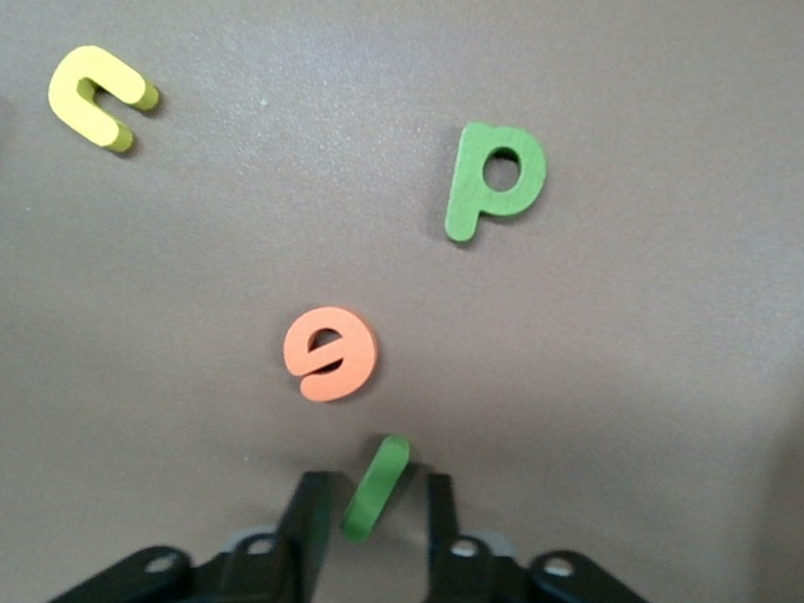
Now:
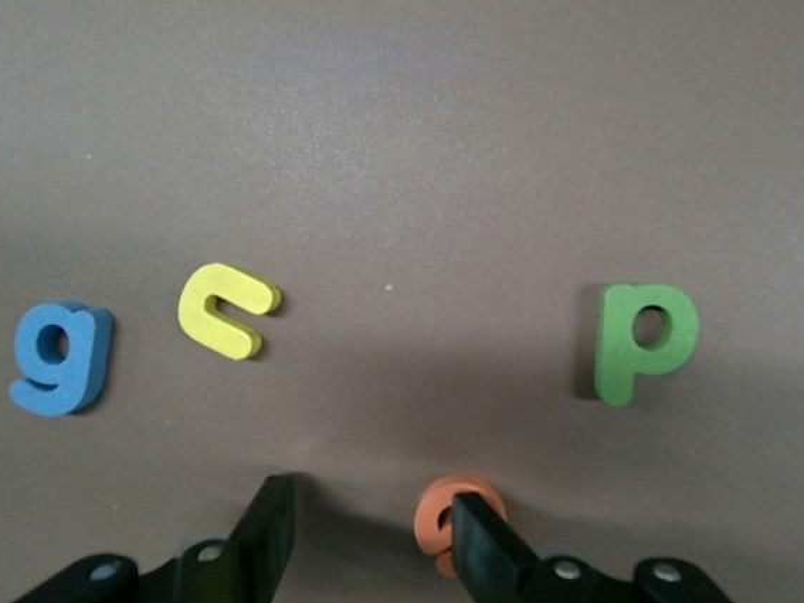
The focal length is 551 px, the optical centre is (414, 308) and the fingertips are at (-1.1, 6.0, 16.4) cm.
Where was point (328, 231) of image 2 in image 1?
[211, 41]
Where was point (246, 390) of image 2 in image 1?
[112, 186]
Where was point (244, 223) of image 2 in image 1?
[131, 19]
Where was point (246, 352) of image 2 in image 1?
[112, 141]
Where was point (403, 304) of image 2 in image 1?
[276, 121]
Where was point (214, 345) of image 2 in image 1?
[82, 129]
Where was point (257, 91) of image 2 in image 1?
out of view
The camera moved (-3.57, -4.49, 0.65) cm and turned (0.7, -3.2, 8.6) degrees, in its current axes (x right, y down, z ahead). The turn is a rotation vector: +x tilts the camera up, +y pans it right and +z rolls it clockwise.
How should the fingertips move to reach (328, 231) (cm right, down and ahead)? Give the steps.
Same point in image 1: (211, 41)
Lens distortion: small
Corrected for the turn = (211, 41) rotated by (-0.7, 3.2, -8.6) degrees = (210, 85)
Parallax in y = 85 - 231 = -146 px
Pixels from centre = 85 - 308 = -223 px
Depth = (focal length * move down - pixels from centre * move ahead) / parallax = (551 * (-4.49) - (-223) * 0.65) / (-146) = (-2473.99 - (-144.95)) / (-146) = -2329.04 / (-146) = 16.0 cm
Right of the camera = (x - centre x) * depth / focal length = (328 - 414) * 16.0 / 551 = -2.5 cm
Down from the camera = (y - centre y) * depth / focal length = (231 - 308) * 16.0 / 551 = -2.2 cm
From the fingertips = (right, down, depth) - fingertips = (-2.5, -2.2, 16.0) - (-1.1, 6.0, 16.4) = (-1.4, -8.2, -0.4) cm
Between the fingers? no
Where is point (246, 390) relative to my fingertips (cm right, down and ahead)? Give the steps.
Same point in image 1: (112, 186)
Lens distortion: small
Corrected for the turn = (112, 186) rotated by (-0.7, 3.2, -8.6) degrees = (138, 239)
Parallax in y = 239 - 390 = -151 px
Pixels from centre = 239 - 308 = -69 px
Depth = (focal length * move down - pixels from centre * move ahead) / parallax = (551 * (-4.49) - (-69) * 0.65) / (-151) = (-2473.99 - (-44.85)) / (-151) = -2429.14 / (-151) = 16.1 cm
Right of the camera = (x - centre x) * depth / focal length = (246 - 414) * 16.1 / 551 = -4.9 cm
Down from the camera = (y - centre y) * depth / focal length = (390 - 308) * 16.1 / 551 = 2.4 cm
From the fingertips = (right, down, depth) - fingertips = (-4.9, 2.4, 16.1) - (-1.1, 6.0, 16.4) = (-3.8, -3.6, -0.3) cm
Between the fingers? no
